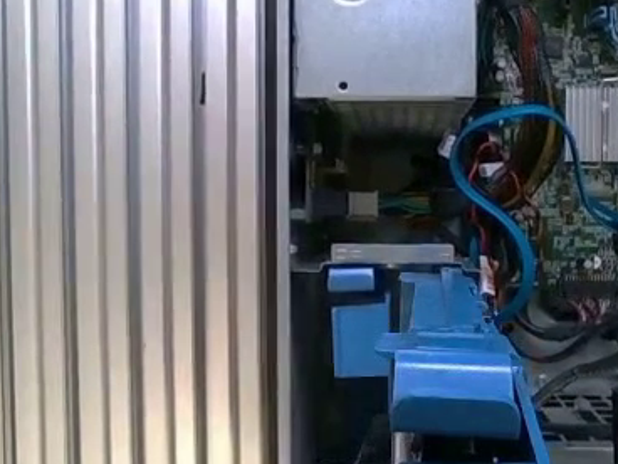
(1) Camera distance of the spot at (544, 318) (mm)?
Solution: 366 mm
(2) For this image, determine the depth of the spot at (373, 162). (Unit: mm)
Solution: 367 mm
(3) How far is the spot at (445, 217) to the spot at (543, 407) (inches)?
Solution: 4.7 in
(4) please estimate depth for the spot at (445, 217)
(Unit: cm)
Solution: 31.7 cm
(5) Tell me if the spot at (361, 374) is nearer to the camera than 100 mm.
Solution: no
